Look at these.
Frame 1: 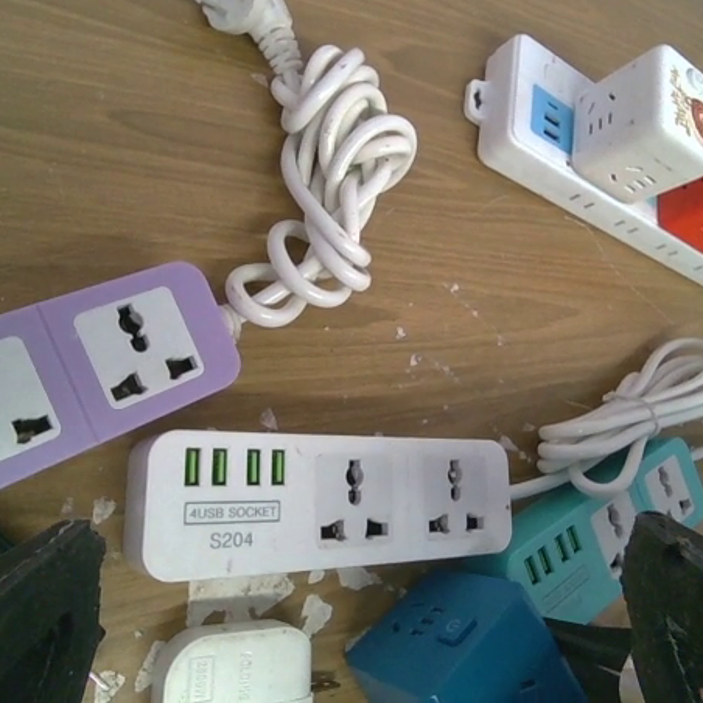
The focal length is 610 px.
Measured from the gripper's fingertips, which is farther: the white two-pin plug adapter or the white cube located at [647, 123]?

the white cube

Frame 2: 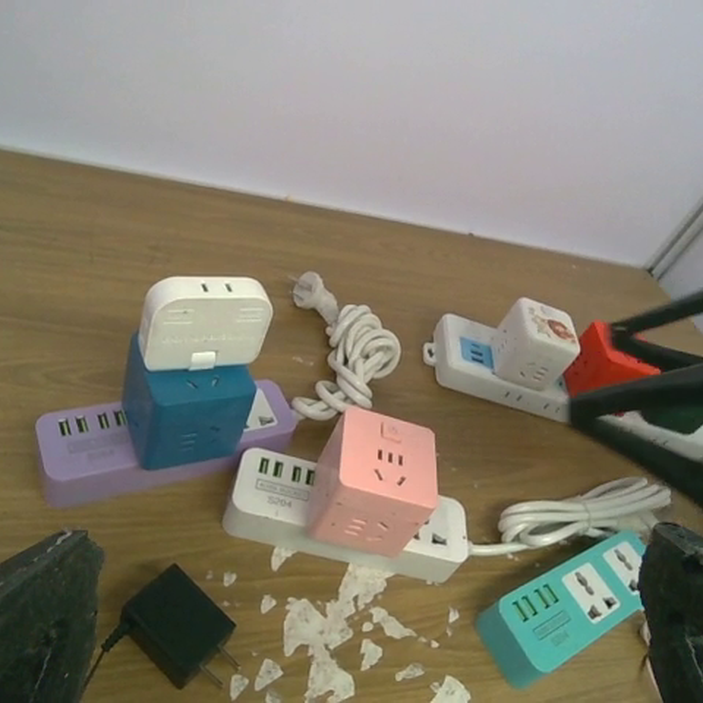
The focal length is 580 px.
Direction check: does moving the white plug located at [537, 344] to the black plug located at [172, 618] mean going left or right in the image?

left

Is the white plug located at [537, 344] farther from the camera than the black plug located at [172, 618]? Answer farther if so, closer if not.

farther

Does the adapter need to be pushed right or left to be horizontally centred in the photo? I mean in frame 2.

right

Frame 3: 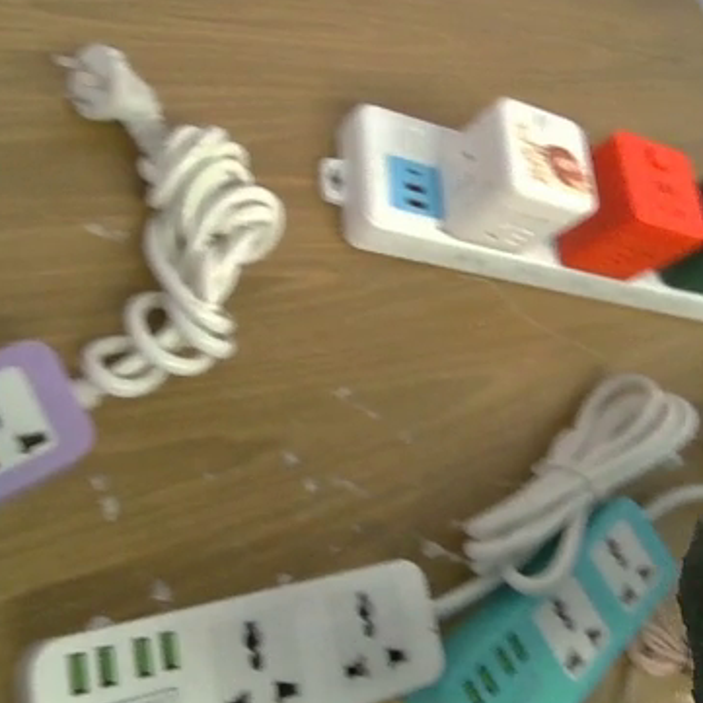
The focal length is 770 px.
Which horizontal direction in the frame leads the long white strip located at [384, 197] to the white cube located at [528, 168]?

right

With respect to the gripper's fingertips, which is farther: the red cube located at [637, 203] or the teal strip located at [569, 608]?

the red cube

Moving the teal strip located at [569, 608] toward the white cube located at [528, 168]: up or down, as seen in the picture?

up

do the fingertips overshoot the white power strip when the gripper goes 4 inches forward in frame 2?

no

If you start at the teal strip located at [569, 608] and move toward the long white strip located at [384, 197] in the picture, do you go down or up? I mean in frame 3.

up

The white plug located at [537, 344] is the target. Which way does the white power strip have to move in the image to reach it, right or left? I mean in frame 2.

right

